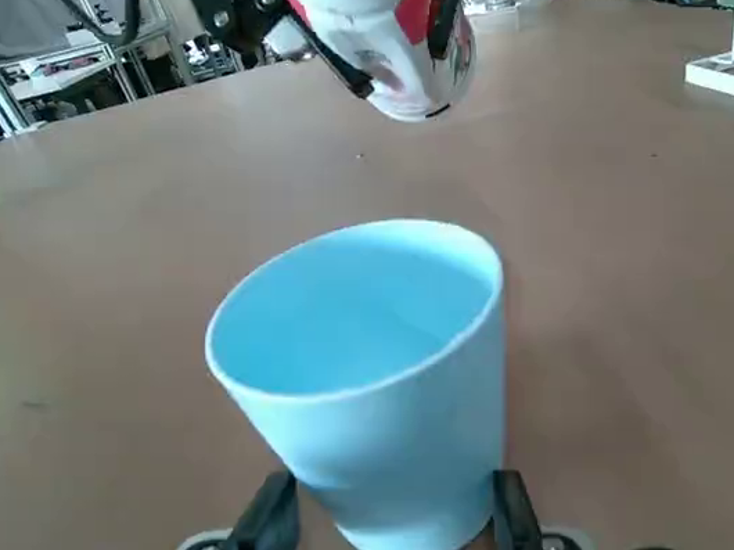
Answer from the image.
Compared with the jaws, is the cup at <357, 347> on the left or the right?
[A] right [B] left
[B] left
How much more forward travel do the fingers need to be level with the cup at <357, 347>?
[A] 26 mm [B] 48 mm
[A] 26 mm
